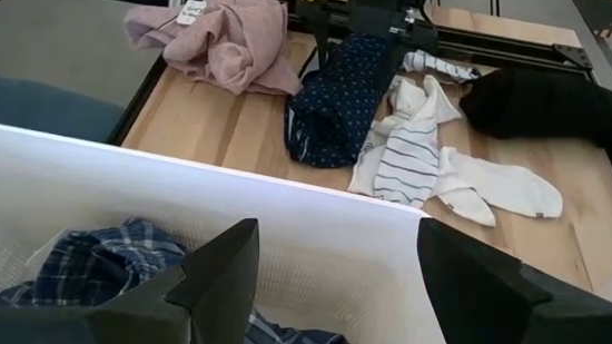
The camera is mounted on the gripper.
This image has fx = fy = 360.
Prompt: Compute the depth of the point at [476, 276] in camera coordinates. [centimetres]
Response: 7.3 centimetres

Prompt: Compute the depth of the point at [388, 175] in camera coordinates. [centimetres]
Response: 48.2 centimetres

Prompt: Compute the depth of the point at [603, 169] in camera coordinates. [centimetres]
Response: 54.8 centimetres

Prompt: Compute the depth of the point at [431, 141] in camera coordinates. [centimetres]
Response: 51.7 centimetres

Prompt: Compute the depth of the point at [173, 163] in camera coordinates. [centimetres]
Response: 21.9 centimetres

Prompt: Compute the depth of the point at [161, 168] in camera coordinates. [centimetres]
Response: 22.3 centimetres

